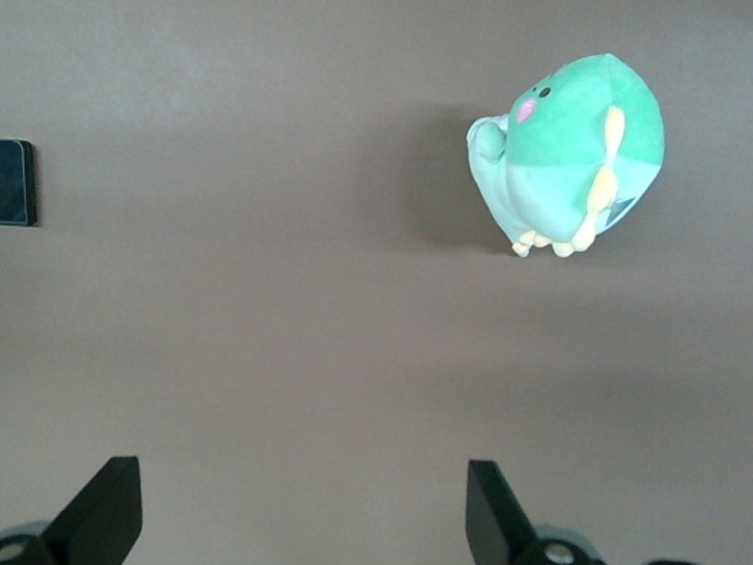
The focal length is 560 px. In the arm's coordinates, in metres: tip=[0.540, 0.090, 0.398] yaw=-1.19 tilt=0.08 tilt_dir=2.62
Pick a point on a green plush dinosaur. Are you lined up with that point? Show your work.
Green plush dinosaur: at (561, 167)
Where the gripper would land: (356, 263)
Offset right in the image: about 0.142 m
Offset up in the image: about 0.090 m
Image right, in the arm's axes = (cos(yaw), sin(yaw)) = (cos(-1.19), sin(-1.19)) = (0.372, -0.928)
Image up, in the arm's axes = (-sin(yaw), cos(yaw)) = (0.928, 0.372)
Move = offset right * image right + offset up * image up = 0.142 * (0.372, -0.928) + 0.090 * (0.928, 0.372) = (0.136, -0.098) m
Goal = tip + move = (0.540, 0.090) + (0.136, -0.098) = (0.676, -0.008) m
Distance to move = sqrt(0.136^2 + (-0.098)^2) = 0.168 m
Lined up (within 0.02 m)? 0.168 >= 0.02, so no
